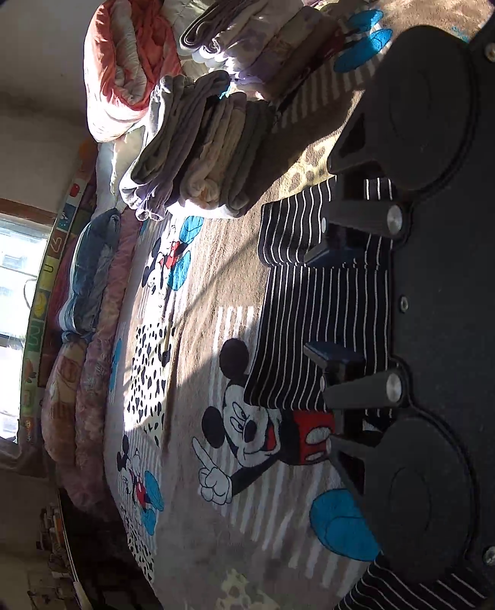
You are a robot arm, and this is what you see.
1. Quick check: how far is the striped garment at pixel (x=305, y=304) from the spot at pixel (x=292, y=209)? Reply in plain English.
A straight line from the striped garment at pixel (x=305, y=304) to the spot at pixel (x=292, y=209) would be 11.5 cm long.
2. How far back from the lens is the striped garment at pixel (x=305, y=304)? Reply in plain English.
As far as I can tell, the striped garment at pixel (x=305, y=304) is 28.5 cm from the camera.
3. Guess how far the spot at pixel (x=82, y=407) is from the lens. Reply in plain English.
In camera coordinates, the spot at pixel (x=82, y=407) has a depth of 96.3 cm.
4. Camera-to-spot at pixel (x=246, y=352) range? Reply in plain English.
The camera is separated from the spot at pixel (x=246, y=352) by 35.3 cm.
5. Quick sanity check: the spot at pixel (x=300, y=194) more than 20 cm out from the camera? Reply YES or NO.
YES.
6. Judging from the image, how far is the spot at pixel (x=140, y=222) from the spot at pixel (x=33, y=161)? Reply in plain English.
The vector from the spot at pixel (x=140, y=222) to the spot at pixel (x=33, y=161) has a length of 103.8 cm.
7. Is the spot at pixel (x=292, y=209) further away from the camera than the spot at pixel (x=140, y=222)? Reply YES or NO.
NO.
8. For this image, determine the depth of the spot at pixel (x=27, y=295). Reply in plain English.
The spot at pixel (x=27, y=295) sits 128.3 cm from the camera.
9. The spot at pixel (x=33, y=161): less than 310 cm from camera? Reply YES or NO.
YES.
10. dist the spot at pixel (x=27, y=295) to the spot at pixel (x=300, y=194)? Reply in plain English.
The 3D distance between the spot at pixel (x=27, y=295) and the spot at pixel (x=300, y=194) comes to 164.3 cm.
